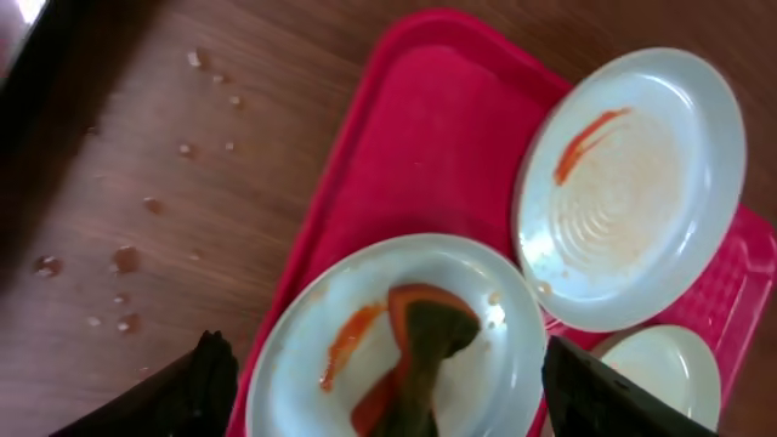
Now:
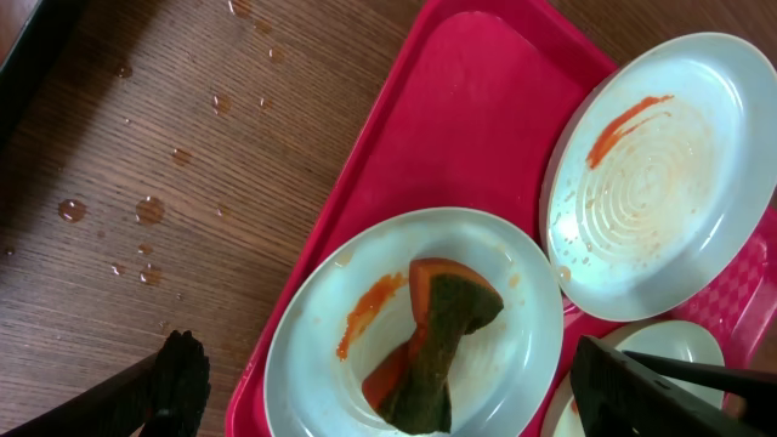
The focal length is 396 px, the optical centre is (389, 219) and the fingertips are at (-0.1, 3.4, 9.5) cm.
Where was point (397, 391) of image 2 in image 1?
[383, 421]
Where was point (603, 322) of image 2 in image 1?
[589, 334]
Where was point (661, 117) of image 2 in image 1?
[621, 130]
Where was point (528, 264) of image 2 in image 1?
[504, 283]
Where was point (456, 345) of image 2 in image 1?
[437, 370]
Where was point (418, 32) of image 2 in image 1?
[375, 69]
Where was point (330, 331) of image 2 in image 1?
[312, 365]
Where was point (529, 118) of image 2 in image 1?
[493, 141]
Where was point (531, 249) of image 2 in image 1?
[505, 268]
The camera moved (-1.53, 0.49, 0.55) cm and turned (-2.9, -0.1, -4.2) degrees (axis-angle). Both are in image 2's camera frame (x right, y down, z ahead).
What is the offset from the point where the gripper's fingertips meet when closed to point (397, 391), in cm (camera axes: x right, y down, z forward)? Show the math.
Same point in image 1: (383, 421)
Lens distortion: small
Corrected for the turn = (383, 421) rotated by (2.9, 0.1, 4.2) degrees = (370, 395)
Shift in x = 370 - 397 = -27 px
Pixels from centre = 370 - 389 = -19 px
Depth = (focal length * move right - pixels from centre * move ahead) / shift = (396 * (-1.53) - (-19) * 0.55) / (-27) = (-605.88 - (-10.45)) / (-27) = -595.43 / (-27) = 22.1 cm
Right of the camera = (x - centre x) * depth / focal length = (397 - 389) * 22.1 / 396 = 0.4 cm
Down from the camera = (y - centre y) * depth / focal length = (391 - 219) * 22.1 / 396 = 9.6 cm
From the fingertips = (right, down, depth) - fingertips = (0.4, 9.6, 22.1) - (-0.1, 3.4, 9.5) = (0.5, 6.2, 12.6) cm
Would the fingertips close on that exact spot? no
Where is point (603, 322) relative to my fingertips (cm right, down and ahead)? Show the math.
Same point in image 1: (589, 334)
Lens distortion: small
Corrected for the turn = (589, 334) rotated by (2.9, 0.1, 4.2) degrees = (579, 327)
Shift in x = 579 - 603 = -24 px
Pixels from centre = 579 - 389 = 190 px
Depth = (focal length * move right - pixels from centre * move ahead) / shift = (396 * (-1.53) - 190 * 0.55) / (-24) = (-605.88 - 104.5) / (-24) = -710.38 / (-24) = 29.6 cm
Right of the camera: about 16.2 cm
Down from the camera: about 7.8 cm
From the fingertips = (right, down, depth) - fingertips = (16.2, 7.8, 29.6) - (-0.1, 3.4, 9.5) = (16.3, 4.4, 20.1) cm
Would the fingertips close on that exact spot? no
